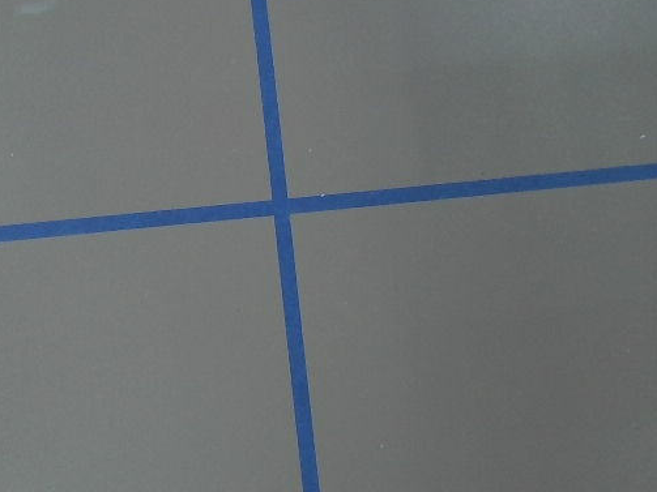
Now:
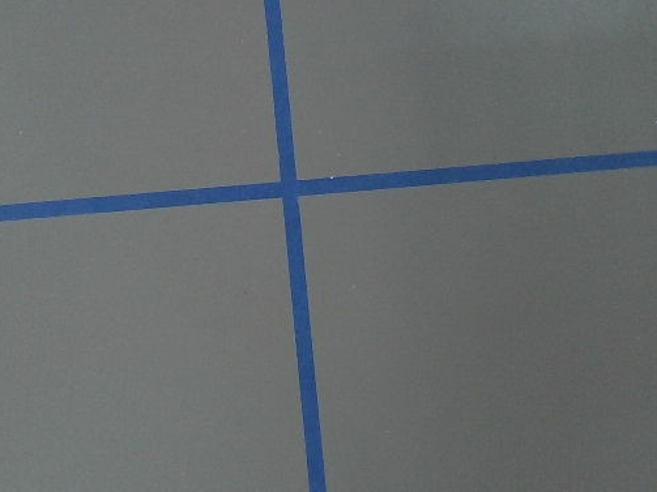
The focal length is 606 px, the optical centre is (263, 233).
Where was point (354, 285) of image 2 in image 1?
[346, 302]
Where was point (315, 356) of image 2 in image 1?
[308, 374]
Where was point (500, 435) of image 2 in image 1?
[493, 449]
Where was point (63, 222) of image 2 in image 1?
[55, 243]
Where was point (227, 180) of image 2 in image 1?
[219, 199]
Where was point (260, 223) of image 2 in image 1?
[252, 242]
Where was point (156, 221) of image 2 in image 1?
[148, 241]
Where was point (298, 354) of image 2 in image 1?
[291, 371]
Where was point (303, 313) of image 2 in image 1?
[296, 331]
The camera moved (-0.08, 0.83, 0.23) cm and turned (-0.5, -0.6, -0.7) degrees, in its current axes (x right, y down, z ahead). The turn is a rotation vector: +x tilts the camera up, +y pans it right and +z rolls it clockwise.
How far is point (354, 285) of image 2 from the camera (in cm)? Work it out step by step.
In image 1: (346, 302)
Lens distortion: small
With the camera's turn undone = (346, 302) rotated by (0.5, 0.6, 0.7) degrees = (352, 298)
Disparity in y = 298 − 285 = 13 px
Pixels from centre = 298 − 233 = 65 px
Depth = (focal length × move down − pixels from centre × move ahead) / disparity = (606 × 0.83 − 65 × 0.23) / 13 = (502.98 − 14.95) / 13 = 488.03 / 13 = 37.5 cm
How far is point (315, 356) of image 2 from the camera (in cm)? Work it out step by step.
In image 1: (308, 374)
Lens distortion: small
With the camera's turn undone = (308, 374) rotated by (0.5, 0.6, 0.7) degrees = (313, 369)
Disparity in y = 369 − 356 = 13 px
Pixels from centre = 369 − 233 = 136 px
Depth = (focal length × move down − pixels from centre × move ahead) / disparity = (606 × 0.83 − 136 × 0.23) / 13 = (502.98 − 31.28) / 13 = 471.7 / 13 = 36.3 cm
